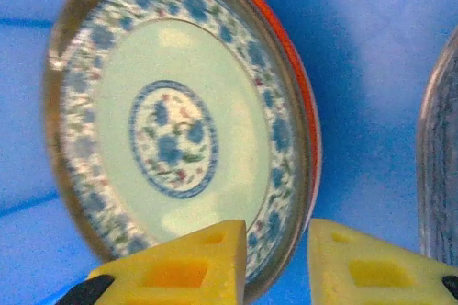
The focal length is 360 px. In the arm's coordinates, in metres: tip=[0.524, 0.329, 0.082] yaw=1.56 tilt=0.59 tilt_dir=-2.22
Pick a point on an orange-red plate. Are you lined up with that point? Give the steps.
Orange-red plate: at (299, 76)
Where the gripper would land: (322, 198)
Offset right in the picture ≈ -0.006 m
Offset up in the picture ≈ 0.040 m
Picture right, in the arm's axes = (cos(yaw), sin(yaw)) = (cos(1.56), sin(1.56)) = (0.011, 1.000)
Picture up, in the arm's axes = (-sin(yaw), cos(yaw)) = (-1.000, 0.011)
Move = offset right * picture right + offset up * picture up = -0.006 * (0.011, 1.000) + 0.040 * (-1.000, 0.011) = (-0.040, -0.006) m
Goal = tip + move = (0.524, 0.329) + (-0.040, -0.006) = (0.484, 0.323) m
Distance to move = sqrt((-0.040)^2 + (-0.006)^2) = 0.040 m
Lined up (within 0.02 m)? 0.040 >= 0.02, so no
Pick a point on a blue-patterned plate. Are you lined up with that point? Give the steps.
Blue-patterned plate: at (178, 127)
Where the gripper would land: (322, 198)
Offset right in the picture ≈ -0.069 m
Offset up in the picture ≈ 0.016 m
Picture right, in the arm's axes = (cos(yaw), sin(yaw)) = (cos(1.56), sin(1.56)) = (0.011, 1.000)
Picture up, in the arm's axes = (-sin(yaw), cos(yaw)) = (-1.000, 0.011)
Move = offset right * picture right + offset up * picture up = -0.069 * (0.011, 1.000) + 0.016 * (-1.000, 0.011) = (-0.017, -0.069) m
Goal = tip + move = (0.524, 0.329) + (-0.017, -0.069) = (0.507, 0.260) m
Distance to move = sqrt((-0.017)^2 + (-0.069)^2) = 0.071 m
Lined up (within 0.02 m)? 0.071 >= 0.02, so no
